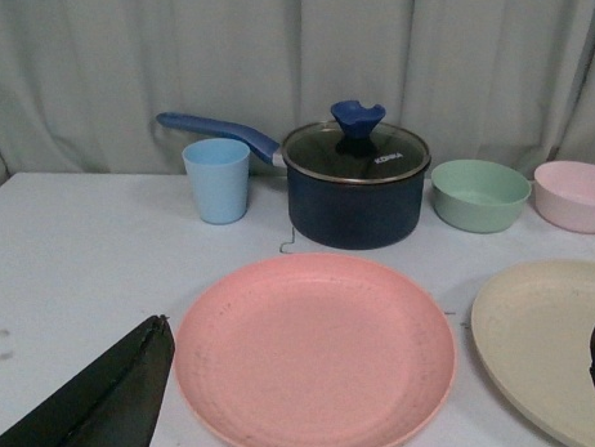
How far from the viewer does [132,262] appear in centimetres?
56.2

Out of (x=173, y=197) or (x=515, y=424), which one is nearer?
(x=515, y=424)

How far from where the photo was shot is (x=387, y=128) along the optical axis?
617 mm

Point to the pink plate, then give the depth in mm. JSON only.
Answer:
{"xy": [314, 361], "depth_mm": 434}

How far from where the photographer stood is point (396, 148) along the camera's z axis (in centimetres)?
56.8

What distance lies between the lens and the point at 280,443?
0.367m

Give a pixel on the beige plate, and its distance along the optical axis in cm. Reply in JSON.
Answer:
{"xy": [557, 347], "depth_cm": 43.2}

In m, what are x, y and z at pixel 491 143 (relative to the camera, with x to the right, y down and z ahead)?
(0.259, -0.106, 0.670)

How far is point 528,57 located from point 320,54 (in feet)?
0.831

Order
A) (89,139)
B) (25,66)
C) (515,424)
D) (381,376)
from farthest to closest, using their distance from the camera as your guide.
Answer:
(89,139) > (25,66) > (381,376) > (515,424)

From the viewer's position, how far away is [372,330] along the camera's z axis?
46.1cm

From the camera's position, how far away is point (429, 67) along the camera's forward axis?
597mm

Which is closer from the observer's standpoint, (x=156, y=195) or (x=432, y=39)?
(x=432, y=39)

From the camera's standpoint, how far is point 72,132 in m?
0.686

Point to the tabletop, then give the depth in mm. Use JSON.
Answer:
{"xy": [68, 269], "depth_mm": 553}

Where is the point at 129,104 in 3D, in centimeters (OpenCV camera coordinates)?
(-21.0, -14.9, 65.1)

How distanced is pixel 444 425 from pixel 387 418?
43 millimetres

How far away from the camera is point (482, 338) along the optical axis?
1.389ft

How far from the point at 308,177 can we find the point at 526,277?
23.9 cm

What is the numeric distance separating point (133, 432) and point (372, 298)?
1.381 ft
